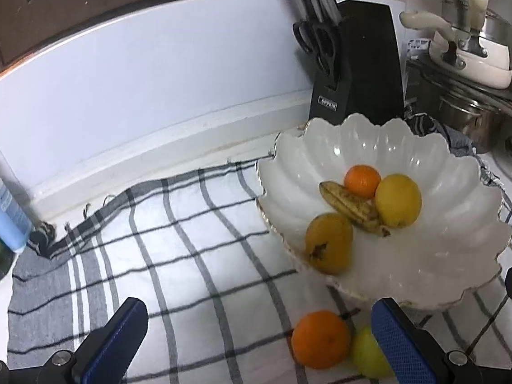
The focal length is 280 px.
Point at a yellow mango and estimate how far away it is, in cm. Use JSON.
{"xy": [328, 242], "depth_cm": 23.4}
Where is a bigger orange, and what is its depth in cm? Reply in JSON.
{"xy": [320, 339], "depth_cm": 19.1}
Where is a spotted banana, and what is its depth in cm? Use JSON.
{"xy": [353, 208], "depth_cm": 28.4}
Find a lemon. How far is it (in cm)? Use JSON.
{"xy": [398, 199], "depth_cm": 26.4}
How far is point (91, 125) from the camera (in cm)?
33.7
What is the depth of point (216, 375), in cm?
21.0
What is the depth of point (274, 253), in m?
0.295
